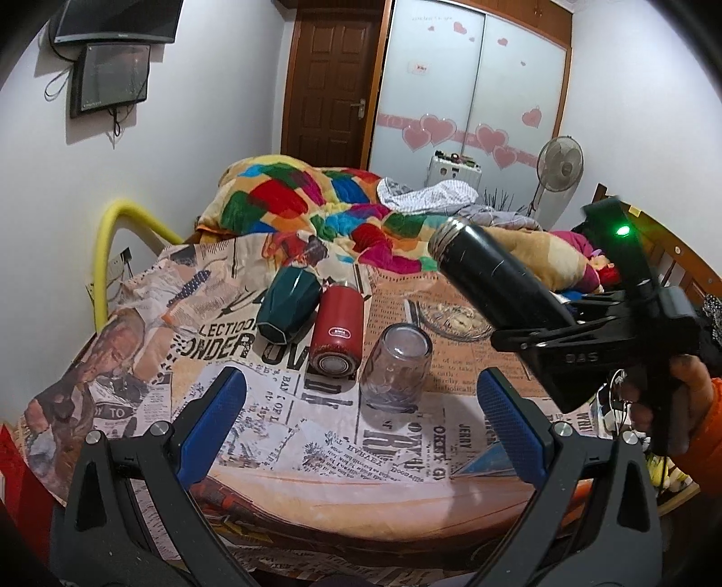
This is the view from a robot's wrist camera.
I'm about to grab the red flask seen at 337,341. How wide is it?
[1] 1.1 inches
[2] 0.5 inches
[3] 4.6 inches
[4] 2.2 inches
[4] 2.2 inches
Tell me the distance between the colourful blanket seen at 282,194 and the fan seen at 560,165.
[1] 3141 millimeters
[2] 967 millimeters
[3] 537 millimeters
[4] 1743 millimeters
[4] 1743 millimeters
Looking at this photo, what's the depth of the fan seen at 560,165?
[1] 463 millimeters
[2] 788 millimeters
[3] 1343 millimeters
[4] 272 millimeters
[3] 1343 millimeters
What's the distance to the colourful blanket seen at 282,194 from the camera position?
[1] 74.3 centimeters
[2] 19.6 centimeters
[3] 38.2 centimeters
[1] 74.3 centimeters
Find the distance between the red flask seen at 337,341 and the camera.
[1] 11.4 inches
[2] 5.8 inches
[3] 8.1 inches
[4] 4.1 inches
[1] 11.4 inches
